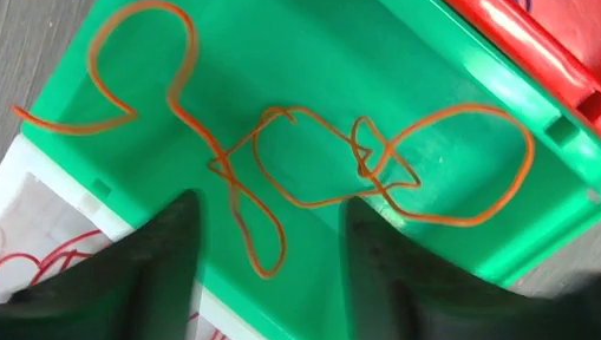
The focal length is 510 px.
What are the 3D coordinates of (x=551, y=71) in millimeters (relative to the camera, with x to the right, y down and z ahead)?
(64, -25, 130)

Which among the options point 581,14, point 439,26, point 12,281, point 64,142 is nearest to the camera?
point 439,26

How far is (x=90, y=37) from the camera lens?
0.151 meters

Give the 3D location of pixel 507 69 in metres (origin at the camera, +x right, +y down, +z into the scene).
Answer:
(0.053, -0.026, 0.133)

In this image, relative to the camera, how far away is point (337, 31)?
211 mm

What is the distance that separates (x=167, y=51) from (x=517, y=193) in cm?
15.0

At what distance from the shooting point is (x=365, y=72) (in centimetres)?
21.5

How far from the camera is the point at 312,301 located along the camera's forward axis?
0.648 feet

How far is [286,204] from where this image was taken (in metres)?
0.234

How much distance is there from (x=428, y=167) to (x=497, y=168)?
0.029 m

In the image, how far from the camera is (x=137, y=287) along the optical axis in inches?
3.17

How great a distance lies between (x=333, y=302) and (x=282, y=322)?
0.105 feet

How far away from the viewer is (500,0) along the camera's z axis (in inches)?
4.98

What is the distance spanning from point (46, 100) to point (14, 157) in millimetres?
29

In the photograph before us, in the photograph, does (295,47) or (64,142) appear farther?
(295,47)

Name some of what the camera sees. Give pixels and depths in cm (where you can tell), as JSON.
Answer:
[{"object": "orange cable", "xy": [306, 204]}, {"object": "green bin", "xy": [308, 28], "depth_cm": 21.2}]

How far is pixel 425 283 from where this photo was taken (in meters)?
0.080
